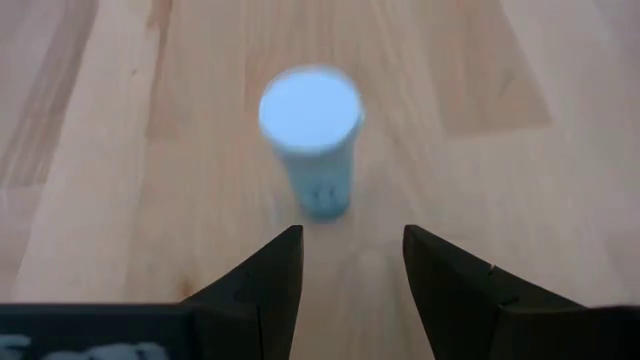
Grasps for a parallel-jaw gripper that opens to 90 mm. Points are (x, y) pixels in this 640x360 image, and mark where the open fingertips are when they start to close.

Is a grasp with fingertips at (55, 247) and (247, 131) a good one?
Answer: No

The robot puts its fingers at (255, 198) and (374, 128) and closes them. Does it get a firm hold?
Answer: Yes

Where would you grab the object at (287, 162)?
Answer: [[249, 175], [388, 152]]

